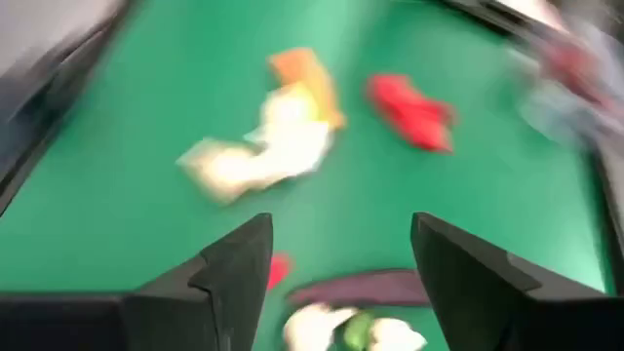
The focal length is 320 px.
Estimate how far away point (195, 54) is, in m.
0.349
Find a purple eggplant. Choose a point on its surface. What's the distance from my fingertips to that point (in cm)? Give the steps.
Where the fingertips would meet: pixel (342, 230), depth ≈ 10.9 cm
Purple eggplant: pixel (382, 287), depth ≈ 30.0 cm
Ahead = object depth - fingertip depth = 30.0 - 10.9 = 19.1 cm
Right of the fingertips ≈ 5.7 cm
Down from the fingertips ≈ 8.7 cm
Distance = √(ahead² + right² + down²) = √(19.1² + 5.7² + 8.7²) = 21.7 cm
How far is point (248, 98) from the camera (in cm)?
35.1
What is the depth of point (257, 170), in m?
0.306
